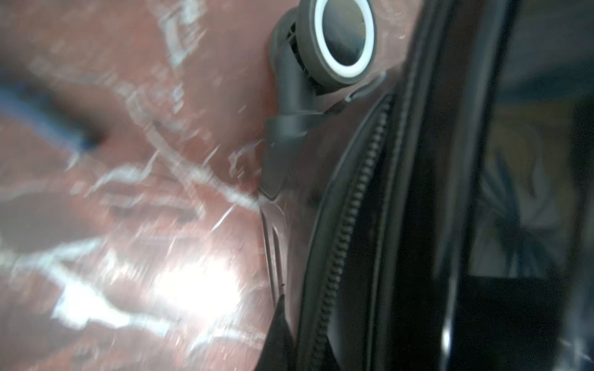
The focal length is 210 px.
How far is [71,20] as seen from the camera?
108 mm

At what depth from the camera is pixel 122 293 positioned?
0.447ft

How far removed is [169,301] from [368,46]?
205 millimetres

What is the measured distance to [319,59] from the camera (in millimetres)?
112

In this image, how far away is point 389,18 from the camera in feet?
0.616

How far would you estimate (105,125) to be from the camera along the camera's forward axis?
0.393 feet

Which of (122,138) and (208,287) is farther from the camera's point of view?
(208,287)

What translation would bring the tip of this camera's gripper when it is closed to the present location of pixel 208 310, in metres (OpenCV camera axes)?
(-0.068, 0.041, 0.066)

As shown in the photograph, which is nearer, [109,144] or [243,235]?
[109,144]

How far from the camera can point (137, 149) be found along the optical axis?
12.8cm

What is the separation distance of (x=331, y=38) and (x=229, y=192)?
4.45 inches

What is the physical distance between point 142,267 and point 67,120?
0.090 metres

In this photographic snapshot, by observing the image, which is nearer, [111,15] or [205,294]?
[111,15]

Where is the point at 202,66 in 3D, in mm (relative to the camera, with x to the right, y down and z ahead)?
(-61, -72, 135)

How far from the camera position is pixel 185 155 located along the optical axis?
139 millimetres

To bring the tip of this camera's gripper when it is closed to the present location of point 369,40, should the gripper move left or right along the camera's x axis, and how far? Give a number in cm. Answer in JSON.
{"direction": "right", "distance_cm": 4.2}

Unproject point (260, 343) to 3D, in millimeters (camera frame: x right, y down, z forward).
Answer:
(-32, 132, 184)

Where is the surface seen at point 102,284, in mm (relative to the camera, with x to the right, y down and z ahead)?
(-123, 59, 131)

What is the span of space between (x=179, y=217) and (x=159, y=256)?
2.8cm

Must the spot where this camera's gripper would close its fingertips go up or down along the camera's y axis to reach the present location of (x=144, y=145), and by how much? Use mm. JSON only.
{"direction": "up", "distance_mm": 73}

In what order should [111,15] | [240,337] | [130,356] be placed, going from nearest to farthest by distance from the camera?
[111,15] < [130,356] < [240,337]

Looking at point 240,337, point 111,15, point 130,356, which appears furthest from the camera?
point 240,337

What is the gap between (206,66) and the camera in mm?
136

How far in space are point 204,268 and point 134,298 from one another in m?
0.045

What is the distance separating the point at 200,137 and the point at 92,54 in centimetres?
6.5

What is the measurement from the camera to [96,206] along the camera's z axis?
0.124 m

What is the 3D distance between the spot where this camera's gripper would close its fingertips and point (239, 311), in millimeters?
102
